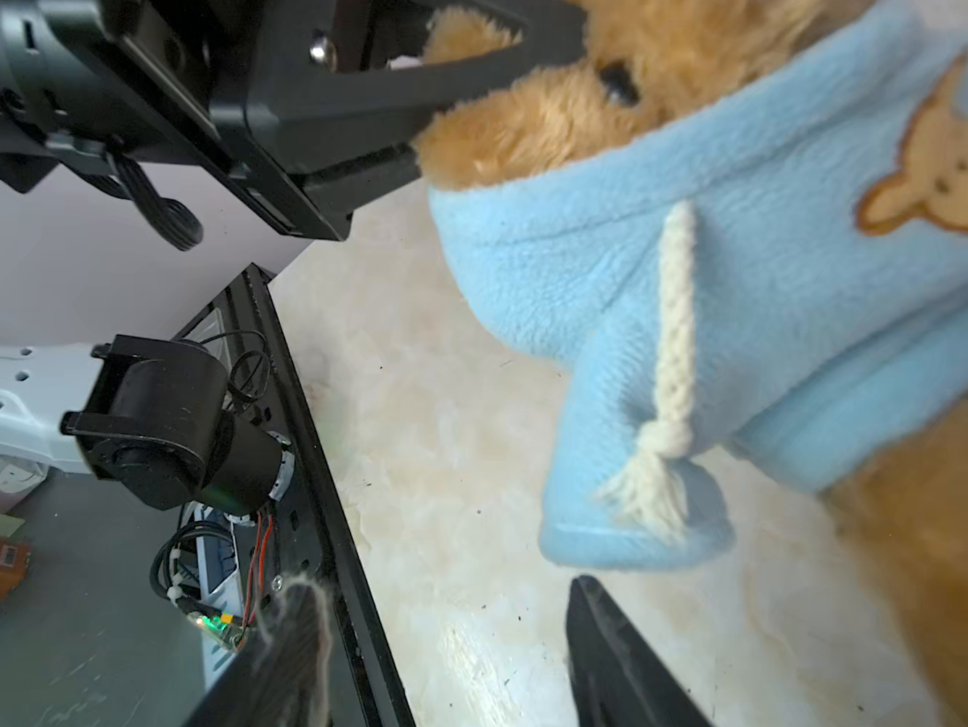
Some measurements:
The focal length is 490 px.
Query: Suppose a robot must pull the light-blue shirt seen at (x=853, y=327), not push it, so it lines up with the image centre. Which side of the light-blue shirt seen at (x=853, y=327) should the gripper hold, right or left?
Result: left
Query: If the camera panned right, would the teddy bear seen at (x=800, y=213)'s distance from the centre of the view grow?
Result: no
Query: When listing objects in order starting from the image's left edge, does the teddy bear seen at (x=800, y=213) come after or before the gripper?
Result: after
